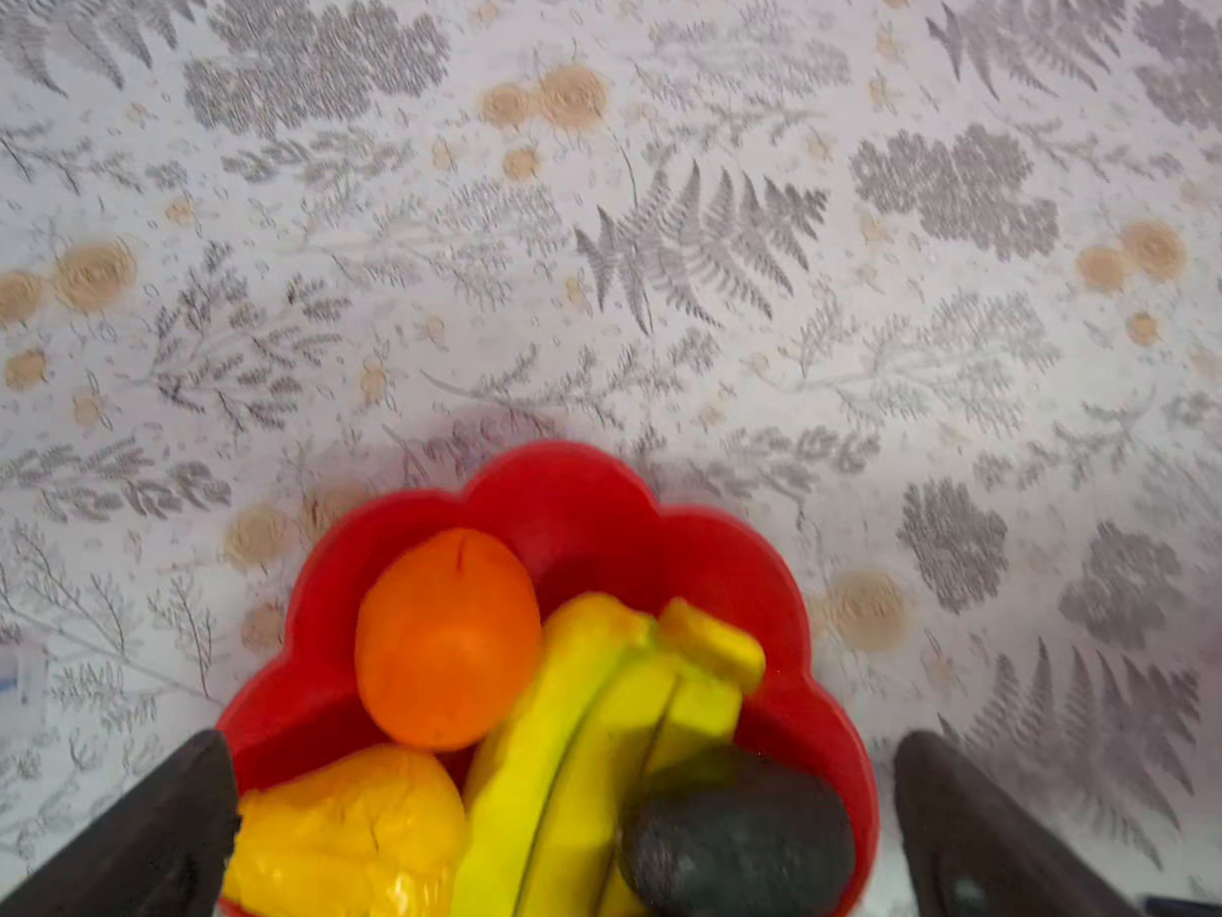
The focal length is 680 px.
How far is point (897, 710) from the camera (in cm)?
32.1
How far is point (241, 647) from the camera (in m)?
0.308
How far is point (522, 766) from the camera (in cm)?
26.6
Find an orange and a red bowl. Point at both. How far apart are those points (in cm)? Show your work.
Orange: at (446, 622), depth ≈ 25.2 cm
Red bowl: at (566, 505), depth ≈ 30.4 cm
Offset in the image plane ≈ 5.4 cm
Depth offset = 30.4 − 25.2 = 5.2 cm
Total distance = √(offset in the image plane² + depth offset²) = √(5.4² + 5.2²) = 7.5 cm
